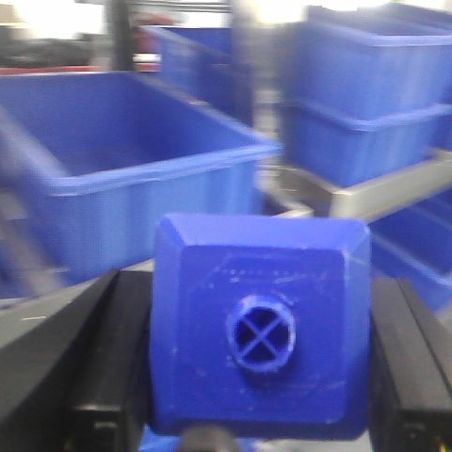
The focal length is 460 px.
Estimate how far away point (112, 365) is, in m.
0.088
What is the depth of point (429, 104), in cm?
107.2
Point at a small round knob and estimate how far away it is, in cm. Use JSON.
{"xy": [261, 333], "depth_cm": 9.2}
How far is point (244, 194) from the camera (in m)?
0.792
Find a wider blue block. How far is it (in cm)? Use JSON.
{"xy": [236, 273], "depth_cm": 9.3}
